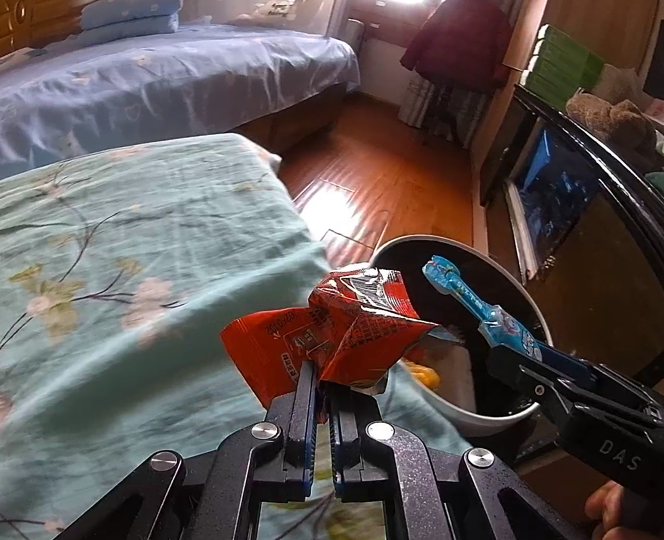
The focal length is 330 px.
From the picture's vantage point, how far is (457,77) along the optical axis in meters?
1.666

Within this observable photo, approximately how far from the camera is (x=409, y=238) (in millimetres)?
316

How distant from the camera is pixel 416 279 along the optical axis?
342 mm

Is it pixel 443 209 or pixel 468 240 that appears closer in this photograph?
pixel 468 240

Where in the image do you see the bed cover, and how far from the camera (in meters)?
(86, 277), 0.179 meters

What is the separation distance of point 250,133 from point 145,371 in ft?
3.021

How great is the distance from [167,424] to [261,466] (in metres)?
0.094

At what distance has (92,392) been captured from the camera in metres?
0.126

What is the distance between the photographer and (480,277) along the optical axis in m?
0.340

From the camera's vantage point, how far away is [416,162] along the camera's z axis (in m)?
1.684

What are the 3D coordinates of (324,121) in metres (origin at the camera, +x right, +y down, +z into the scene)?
(-0.031, -0.755, 1.538)

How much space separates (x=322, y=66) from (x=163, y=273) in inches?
49.30

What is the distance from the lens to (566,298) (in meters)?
0.430

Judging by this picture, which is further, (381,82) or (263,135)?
(381,82)

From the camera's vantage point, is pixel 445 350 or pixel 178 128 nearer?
pixel 445 350

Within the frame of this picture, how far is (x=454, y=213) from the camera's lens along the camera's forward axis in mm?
1380

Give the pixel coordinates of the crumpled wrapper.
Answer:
(334, 340)

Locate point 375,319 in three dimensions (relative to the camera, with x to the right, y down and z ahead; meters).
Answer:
(0.014, 0.016, 0.104)

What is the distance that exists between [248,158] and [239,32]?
4.717 feet
